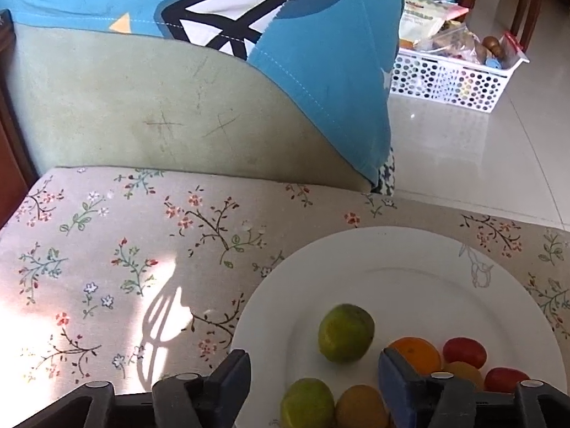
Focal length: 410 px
**Question:** How wide is the green citrus, so I know how far to open the claw in cm?
**Answer:** It measures about 3.0 cm.

**Question:** Tell me how far into the scene the green citrus sits, measured from the camera. Give it in cm.
**Answer:** Its depth is about 21.9 cm.

